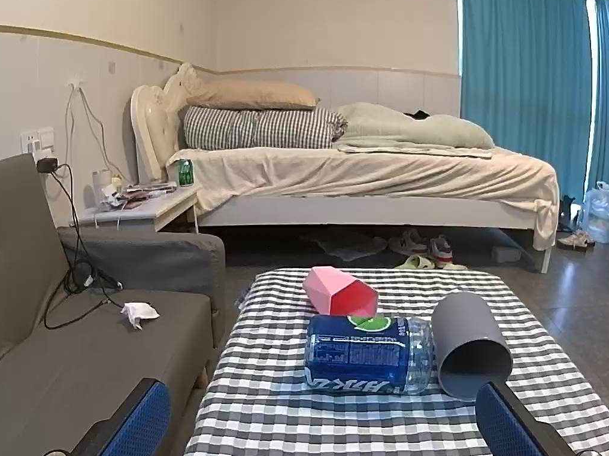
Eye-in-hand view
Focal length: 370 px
How long is the blue plastic bottle near x=382, y=354 physically?
0.113 m.
How wide is the blue plastic bottle near x=382, y=354, so I know how far to open the claw?
0.067 m.
Farther one, the grey plastic cup or the blue plastic bottle near x=382, y=354?
The grey plastic cup.
